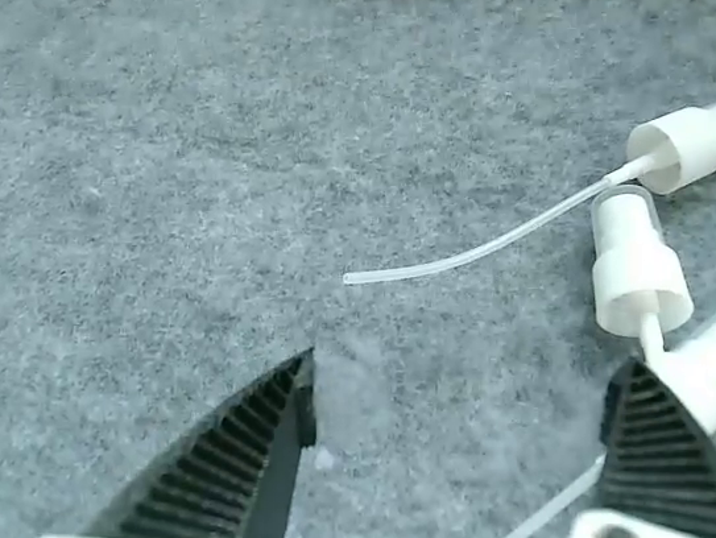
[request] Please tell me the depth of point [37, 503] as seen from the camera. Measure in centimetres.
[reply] About 17.0 centimetres.
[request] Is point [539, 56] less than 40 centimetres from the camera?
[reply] yes
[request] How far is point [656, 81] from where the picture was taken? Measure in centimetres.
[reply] I'd estimate 21.1 centimetres.
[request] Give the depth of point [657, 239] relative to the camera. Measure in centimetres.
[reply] Close to 16.7 centimetres.
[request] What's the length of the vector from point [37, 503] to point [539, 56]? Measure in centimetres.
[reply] Around 22.2 centimetres.
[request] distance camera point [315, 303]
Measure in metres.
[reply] That's 0.188 metres.
